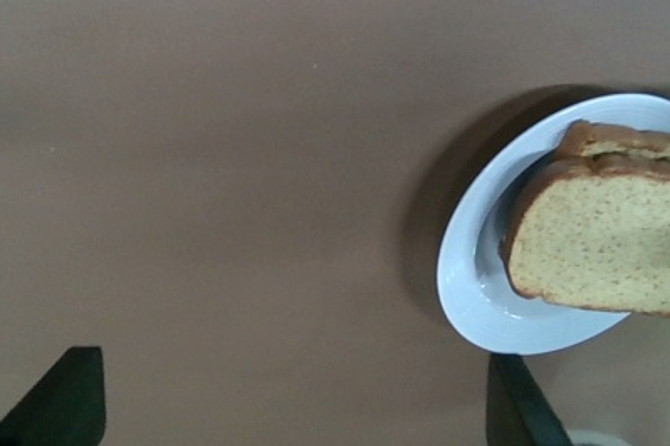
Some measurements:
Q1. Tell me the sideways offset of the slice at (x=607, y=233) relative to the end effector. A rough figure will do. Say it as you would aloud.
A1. Right by eighteen centimetres.

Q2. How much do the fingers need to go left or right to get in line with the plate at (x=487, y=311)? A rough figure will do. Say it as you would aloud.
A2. Right by twelve centimetres.

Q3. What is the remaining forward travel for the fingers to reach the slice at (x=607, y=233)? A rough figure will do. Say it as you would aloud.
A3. Twenty-five centimetres.

